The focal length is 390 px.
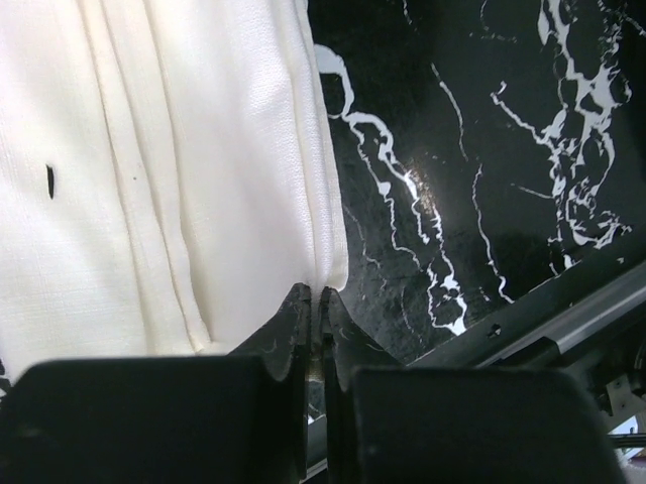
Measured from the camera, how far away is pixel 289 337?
3.67 inches

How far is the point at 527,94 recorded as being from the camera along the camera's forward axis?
0.717ft

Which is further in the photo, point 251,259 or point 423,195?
point 423,195

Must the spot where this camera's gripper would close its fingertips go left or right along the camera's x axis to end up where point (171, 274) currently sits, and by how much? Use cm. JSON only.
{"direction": "left", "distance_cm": 6.4}

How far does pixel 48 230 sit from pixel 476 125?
211 millimetres

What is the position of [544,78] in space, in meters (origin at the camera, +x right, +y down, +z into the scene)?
(0.124, -0.094, 0.219)

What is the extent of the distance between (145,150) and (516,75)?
0.195 m

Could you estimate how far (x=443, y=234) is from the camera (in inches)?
8.72

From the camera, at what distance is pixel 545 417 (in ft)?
0.103

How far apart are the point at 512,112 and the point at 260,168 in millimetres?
151

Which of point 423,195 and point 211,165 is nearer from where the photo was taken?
point 211,165

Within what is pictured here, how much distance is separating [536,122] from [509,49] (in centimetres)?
4.3

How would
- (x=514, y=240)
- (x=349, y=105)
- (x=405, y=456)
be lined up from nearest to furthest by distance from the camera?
1. (x=405, y=456)
2. (x=349, y=105)
3. (x=514, y=240)

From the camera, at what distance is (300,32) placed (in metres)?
0.148

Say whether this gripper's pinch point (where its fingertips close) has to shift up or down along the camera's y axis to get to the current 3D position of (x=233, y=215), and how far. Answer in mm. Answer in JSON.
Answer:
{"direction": "up", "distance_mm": 32}

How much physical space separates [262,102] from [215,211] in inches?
1.99

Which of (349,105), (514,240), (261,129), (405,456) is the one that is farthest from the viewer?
(514,240)

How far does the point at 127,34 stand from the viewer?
154 millimetres

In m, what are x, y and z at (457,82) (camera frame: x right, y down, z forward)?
(0.071, -0.087, 0.207)

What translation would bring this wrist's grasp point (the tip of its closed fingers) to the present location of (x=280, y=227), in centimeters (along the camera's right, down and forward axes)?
(-1.5, -2.6, 0.4)

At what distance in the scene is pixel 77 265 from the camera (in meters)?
0.161

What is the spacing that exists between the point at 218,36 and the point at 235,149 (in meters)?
0.044

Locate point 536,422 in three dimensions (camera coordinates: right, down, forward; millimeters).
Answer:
(17, 14, 31)

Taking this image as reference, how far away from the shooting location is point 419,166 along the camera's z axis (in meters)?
0.210

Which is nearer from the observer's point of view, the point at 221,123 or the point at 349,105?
the point at 221,123

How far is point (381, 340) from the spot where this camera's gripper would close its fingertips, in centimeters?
9.0

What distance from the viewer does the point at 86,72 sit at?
0.151 m
